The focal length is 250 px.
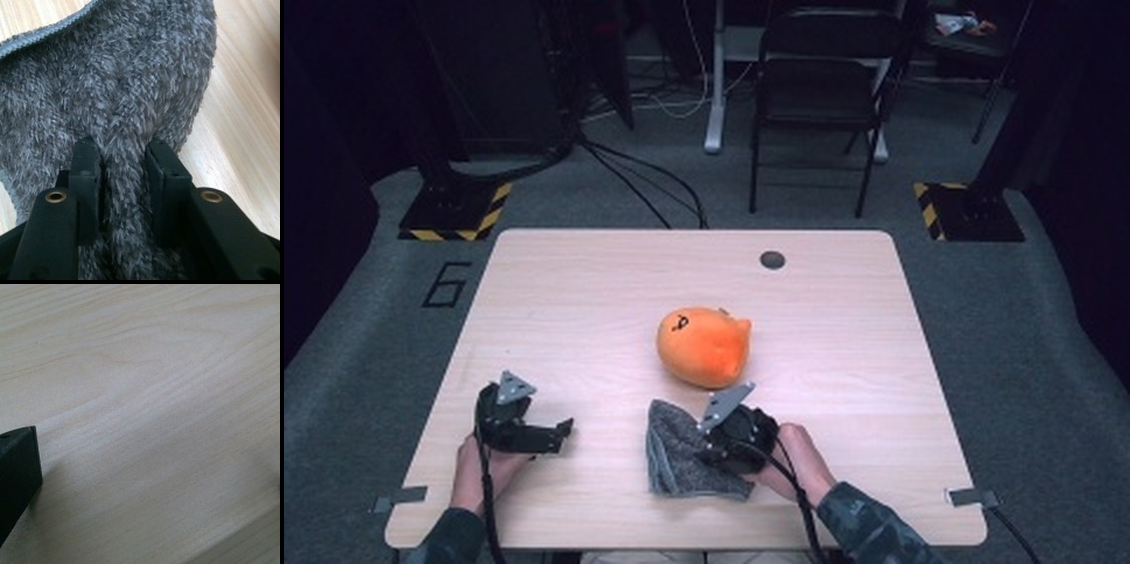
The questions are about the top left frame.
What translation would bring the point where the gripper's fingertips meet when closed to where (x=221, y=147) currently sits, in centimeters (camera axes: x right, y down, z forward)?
(5.8, -0.4, 5.0)

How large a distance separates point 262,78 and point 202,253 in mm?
150

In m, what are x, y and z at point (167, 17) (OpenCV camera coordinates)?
(0.010, -0.047, 0.100)

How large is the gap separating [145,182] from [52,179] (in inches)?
1.38

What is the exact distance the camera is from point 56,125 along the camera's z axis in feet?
0.324

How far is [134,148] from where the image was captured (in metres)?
0.090

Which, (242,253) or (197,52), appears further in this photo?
(197,52)

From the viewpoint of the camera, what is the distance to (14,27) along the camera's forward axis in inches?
6.43

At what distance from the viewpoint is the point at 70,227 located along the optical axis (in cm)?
5.7

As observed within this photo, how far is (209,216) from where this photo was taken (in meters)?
0.066

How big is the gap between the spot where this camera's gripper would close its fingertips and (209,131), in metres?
0.075

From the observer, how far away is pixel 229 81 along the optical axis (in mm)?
178

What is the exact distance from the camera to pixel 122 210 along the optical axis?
85 millimetres

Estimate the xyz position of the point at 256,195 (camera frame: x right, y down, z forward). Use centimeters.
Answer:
(6.5, 3.2, 15.7)

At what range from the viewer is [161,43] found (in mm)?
97

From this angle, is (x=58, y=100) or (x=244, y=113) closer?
(x=58, y=100)

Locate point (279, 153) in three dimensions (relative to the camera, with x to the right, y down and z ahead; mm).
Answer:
(83, 8, 168)

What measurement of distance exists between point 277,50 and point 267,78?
2.5cm

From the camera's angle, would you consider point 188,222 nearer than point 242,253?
No

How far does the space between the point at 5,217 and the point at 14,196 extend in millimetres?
45

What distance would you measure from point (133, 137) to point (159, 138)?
0.049 feet

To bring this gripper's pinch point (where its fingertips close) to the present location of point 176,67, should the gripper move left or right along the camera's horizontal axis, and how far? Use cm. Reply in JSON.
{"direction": "right", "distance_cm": 2.3}

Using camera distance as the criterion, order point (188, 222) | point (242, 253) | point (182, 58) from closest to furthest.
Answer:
point (242, 253) < point (188, 222) < point (182, 58)

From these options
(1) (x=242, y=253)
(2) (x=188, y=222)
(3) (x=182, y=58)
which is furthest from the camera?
(3) (x=182, y=58)

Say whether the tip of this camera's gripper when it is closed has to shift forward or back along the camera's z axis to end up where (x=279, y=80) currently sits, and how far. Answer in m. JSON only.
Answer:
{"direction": "forward", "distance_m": 0.073}

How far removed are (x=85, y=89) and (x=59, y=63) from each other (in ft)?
0.064

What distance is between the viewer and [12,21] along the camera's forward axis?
16.5cm
